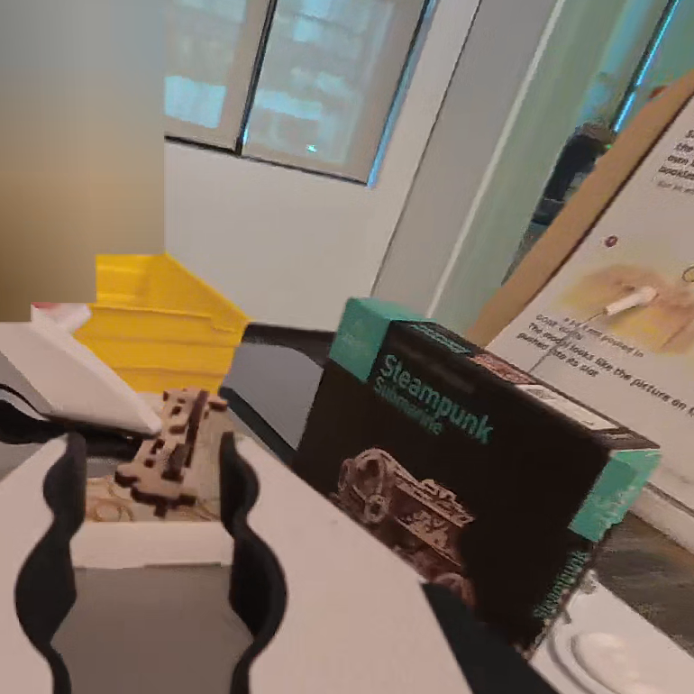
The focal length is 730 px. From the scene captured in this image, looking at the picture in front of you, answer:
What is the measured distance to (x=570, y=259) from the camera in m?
0.505

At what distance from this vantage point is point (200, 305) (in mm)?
673

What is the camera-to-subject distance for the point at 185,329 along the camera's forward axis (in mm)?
577

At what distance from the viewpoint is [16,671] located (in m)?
0.069

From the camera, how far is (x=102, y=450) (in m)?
0.169

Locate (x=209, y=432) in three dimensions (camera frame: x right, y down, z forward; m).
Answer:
(-0.118, 0.072, 0.604)

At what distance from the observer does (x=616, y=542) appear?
2710mm

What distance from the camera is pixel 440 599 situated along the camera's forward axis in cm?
9.2

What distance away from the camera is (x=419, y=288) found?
3.703 m

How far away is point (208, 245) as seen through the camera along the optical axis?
10.791ft
